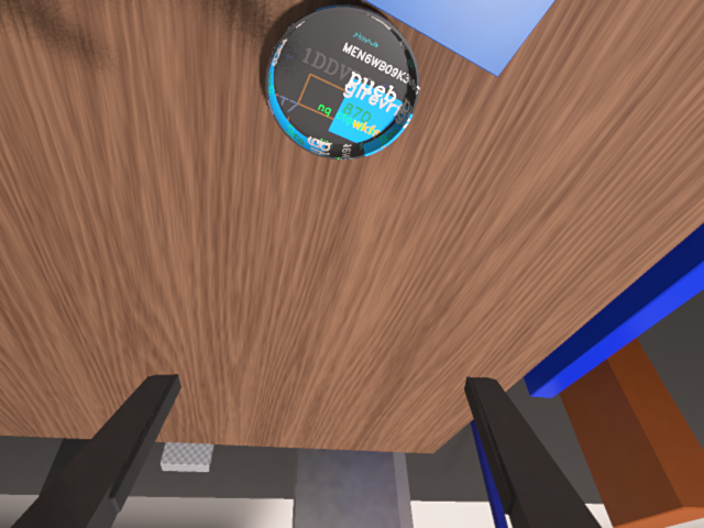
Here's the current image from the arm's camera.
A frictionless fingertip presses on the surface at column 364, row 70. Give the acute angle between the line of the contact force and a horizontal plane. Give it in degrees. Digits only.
90

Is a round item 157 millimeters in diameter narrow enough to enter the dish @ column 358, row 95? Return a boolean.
False

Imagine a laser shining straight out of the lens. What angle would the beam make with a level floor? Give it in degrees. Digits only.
42

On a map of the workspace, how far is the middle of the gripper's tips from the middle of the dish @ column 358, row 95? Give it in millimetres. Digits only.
12

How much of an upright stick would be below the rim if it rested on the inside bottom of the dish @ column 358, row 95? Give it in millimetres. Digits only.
10

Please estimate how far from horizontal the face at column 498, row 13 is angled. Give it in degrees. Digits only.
0

